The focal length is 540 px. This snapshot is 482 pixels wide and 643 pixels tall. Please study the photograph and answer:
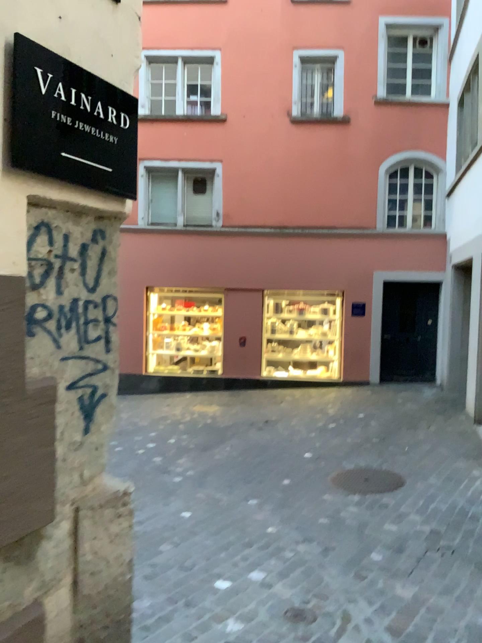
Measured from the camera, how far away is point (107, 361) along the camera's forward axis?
7.15ft

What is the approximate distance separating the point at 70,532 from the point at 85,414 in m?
0.43

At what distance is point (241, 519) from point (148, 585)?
125cm

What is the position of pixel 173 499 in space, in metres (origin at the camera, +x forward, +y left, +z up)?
(4.77, 0.59, -1.65)

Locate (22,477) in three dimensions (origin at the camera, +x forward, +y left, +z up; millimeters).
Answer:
(1767, 717, -536)

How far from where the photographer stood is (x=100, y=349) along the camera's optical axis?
7.03 ft

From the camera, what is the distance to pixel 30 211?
1.77m

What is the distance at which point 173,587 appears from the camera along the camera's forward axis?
10.3 ft

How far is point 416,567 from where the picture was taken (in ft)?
11.4

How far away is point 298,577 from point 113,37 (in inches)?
121

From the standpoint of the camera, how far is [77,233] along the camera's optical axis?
199 cm

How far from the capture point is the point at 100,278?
2.11 m

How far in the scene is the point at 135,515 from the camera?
440 centimetres

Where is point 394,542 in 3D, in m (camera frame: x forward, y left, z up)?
(3.86, -1.11, -1.64)

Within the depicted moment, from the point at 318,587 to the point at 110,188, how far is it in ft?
8.53

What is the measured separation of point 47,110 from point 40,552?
1.49m

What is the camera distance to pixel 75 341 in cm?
201
